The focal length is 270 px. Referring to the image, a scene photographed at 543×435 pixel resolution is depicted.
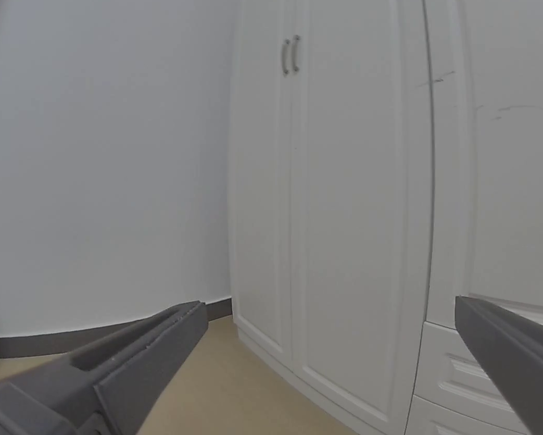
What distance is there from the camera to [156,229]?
3.676 feet

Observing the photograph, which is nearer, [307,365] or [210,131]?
[307,365]

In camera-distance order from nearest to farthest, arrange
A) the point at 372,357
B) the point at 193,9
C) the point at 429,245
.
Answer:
the point at 429,245 < the point at 372,357 < the point at 193,9

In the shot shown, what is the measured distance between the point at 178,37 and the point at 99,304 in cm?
114.2

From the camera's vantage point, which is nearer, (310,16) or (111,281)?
(310,16)

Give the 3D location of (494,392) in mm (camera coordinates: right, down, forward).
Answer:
(354, 321, 327)

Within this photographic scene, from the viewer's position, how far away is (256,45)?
32.50 inches

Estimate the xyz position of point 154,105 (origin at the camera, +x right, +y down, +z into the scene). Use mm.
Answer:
(-494, -434, 1022)

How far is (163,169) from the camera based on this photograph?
1097 millimetres

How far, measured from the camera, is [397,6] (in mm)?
393

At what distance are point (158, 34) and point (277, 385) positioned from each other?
1417 mm

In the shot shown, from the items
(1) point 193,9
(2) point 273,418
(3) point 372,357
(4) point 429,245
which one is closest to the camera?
(4) point 429,245

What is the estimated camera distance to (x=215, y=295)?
132.0 cm

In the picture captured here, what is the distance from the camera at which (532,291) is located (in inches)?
11.16

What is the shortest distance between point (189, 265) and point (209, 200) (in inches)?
11.91

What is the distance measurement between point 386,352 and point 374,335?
4.6 cm

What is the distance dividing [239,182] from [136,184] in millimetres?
432

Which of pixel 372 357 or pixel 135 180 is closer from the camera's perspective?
pixel 372 357

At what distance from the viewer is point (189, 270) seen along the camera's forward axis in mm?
1228

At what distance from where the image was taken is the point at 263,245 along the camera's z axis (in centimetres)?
87.9

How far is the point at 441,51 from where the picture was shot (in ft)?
1.134

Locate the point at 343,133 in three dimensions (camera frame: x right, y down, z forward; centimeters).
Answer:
(15.6, -18.3, 55.9)

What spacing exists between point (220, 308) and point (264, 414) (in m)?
0.636
